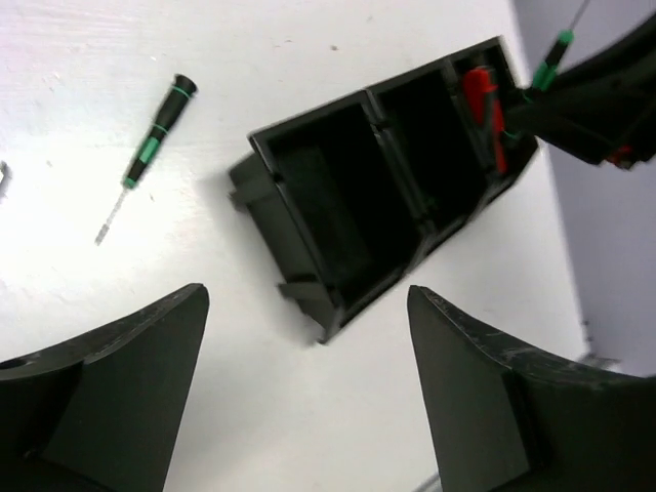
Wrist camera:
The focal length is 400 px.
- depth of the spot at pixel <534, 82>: 30.5 centimeters
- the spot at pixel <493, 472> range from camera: 7.8 centimeters
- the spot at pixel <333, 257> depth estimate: 39.6 centimeters
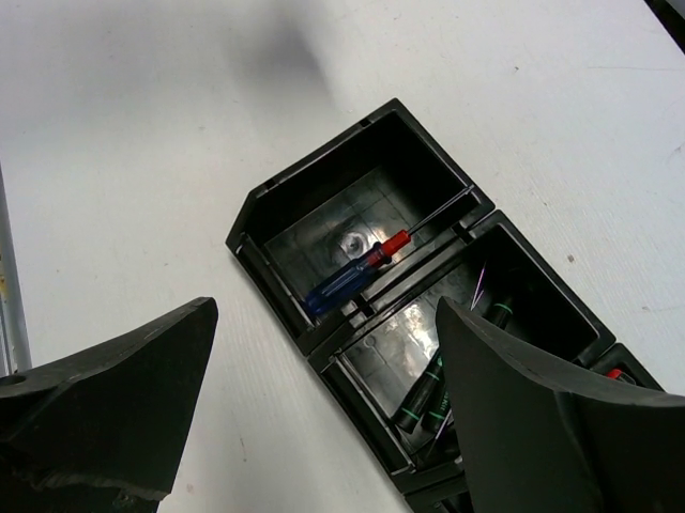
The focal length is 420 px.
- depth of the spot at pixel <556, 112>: 41.7 centimeters
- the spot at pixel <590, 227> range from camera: 38.3 centimeters
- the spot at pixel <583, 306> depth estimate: 28.5 centimeters
